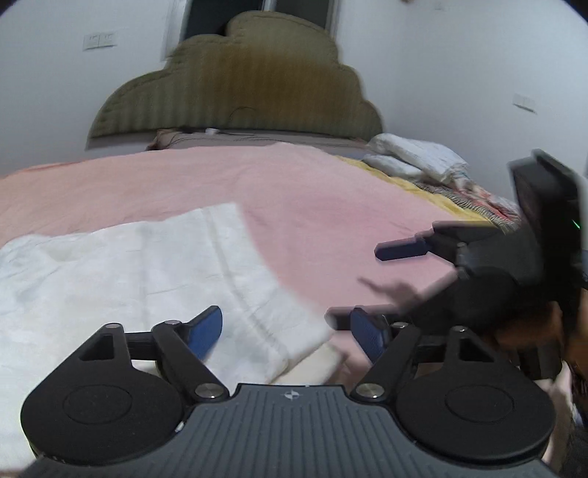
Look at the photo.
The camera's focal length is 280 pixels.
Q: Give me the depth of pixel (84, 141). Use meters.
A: 1.126m
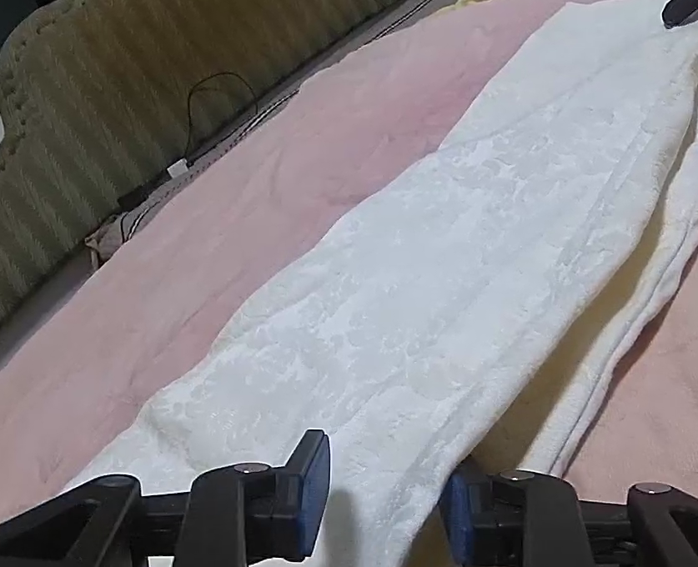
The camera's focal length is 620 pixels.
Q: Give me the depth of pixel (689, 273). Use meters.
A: 0.185m
